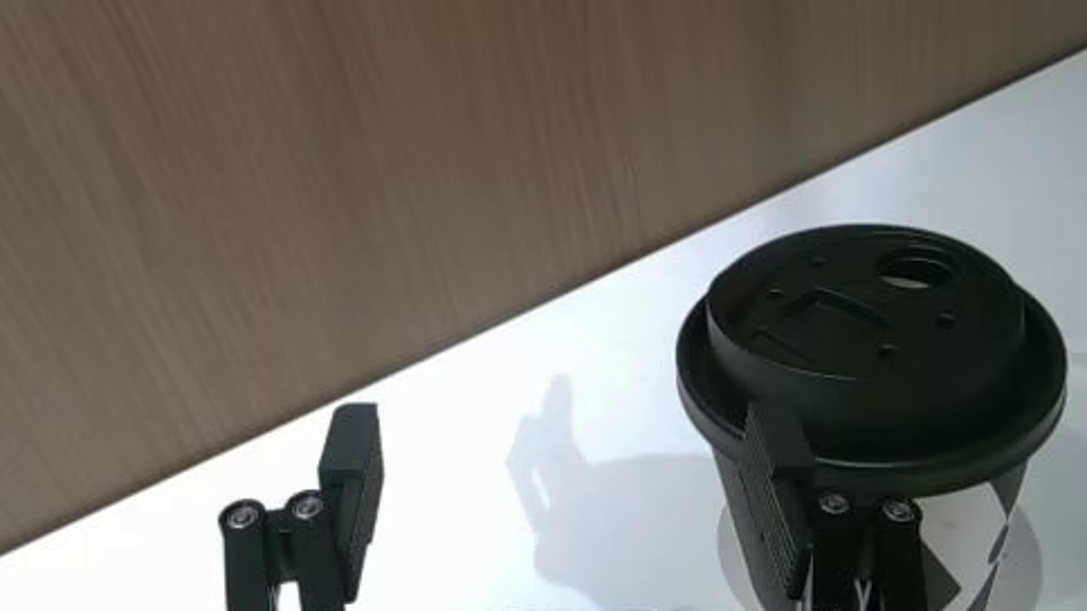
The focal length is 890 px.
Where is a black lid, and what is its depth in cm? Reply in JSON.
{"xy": [919, 367], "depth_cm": 18.1}
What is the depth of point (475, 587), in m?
0.31
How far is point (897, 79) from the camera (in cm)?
46.3
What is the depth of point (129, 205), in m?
0.33
